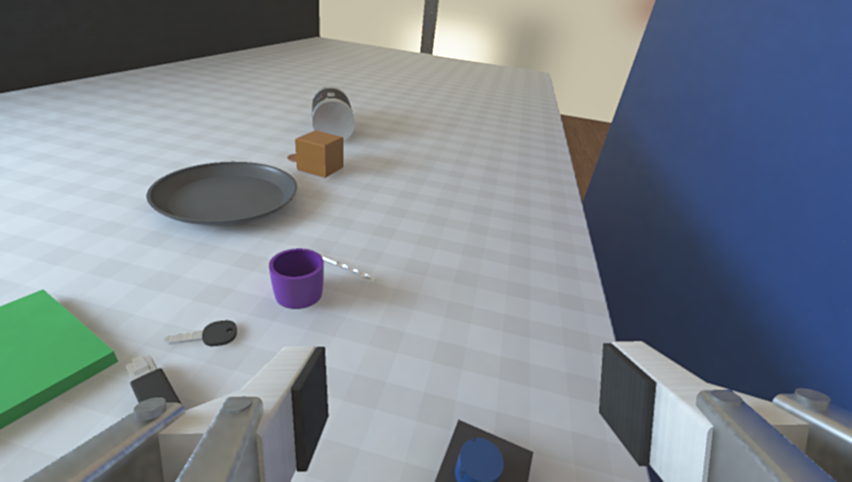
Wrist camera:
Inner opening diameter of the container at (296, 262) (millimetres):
32
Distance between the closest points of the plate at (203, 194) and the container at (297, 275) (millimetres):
80
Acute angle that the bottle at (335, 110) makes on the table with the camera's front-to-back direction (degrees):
18
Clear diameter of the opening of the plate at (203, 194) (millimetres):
125
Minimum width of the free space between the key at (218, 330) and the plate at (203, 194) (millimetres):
110
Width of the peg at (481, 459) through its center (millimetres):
20
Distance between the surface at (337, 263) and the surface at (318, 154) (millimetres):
177
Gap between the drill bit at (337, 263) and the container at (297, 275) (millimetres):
24
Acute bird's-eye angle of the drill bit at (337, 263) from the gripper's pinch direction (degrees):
27
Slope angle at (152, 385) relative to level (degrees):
0
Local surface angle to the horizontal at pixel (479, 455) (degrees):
0
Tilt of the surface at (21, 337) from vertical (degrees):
90
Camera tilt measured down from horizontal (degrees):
32
